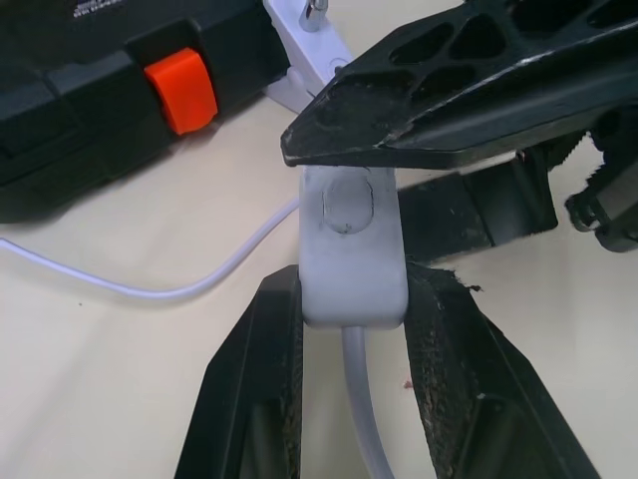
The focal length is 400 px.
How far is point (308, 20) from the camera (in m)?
0.221
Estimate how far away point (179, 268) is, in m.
0.195
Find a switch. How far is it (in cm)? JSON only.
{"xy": [350, 245], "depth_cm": 8.6}
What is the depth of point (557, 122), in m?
0.062
